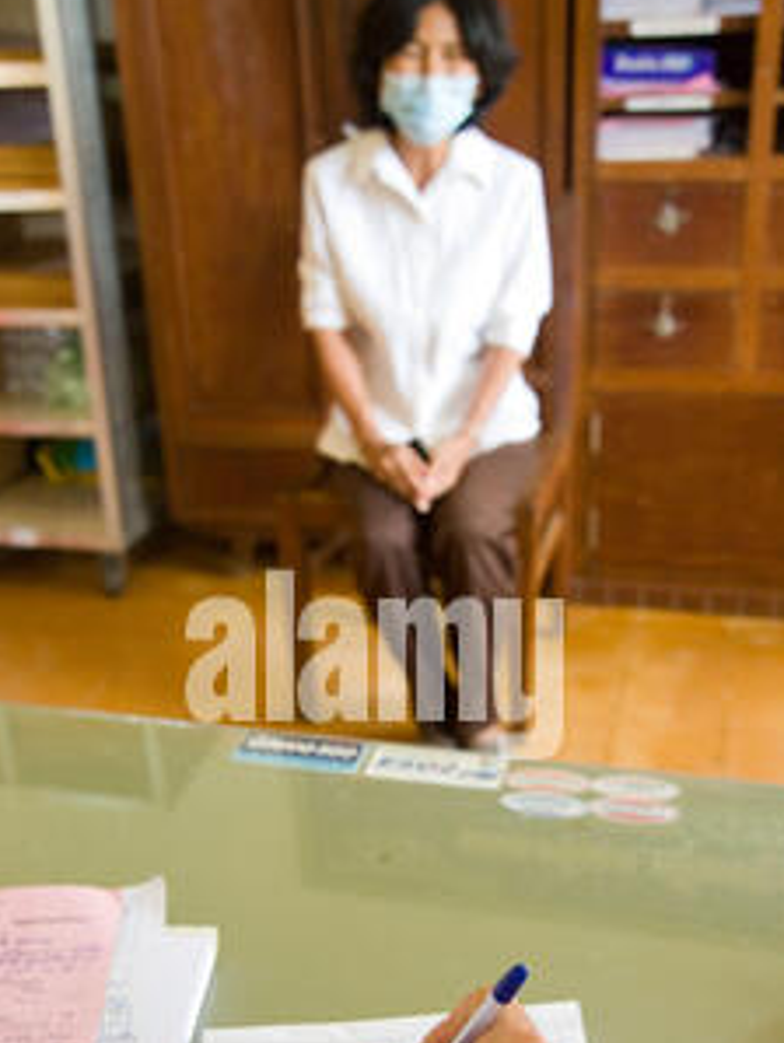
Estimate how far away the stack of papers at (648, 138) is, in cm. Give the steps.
Endpoints: (596, 139), (714, 138)
Actual size: about 20.7 cm
Apparent size = sqrt((714 - 596)^2 + (139 - 138)^2) = 118 px
Focal length: about 1380 px
Distance = focal length * actual size / apparent size = 1380 * 20.7 / 118 = 242.1 cm
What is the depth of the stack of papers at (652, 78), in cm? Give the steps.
Endpoints: (599, 74), (719, 77)
Actual size: about 20.6 cm
Apparent size = sqrt((719 - 599)^2 + (77 - 74)^2) = 120 px
Distance = focal length * actual size / apparent size = 1380 * 20.6 / 120 = 236.9 cm
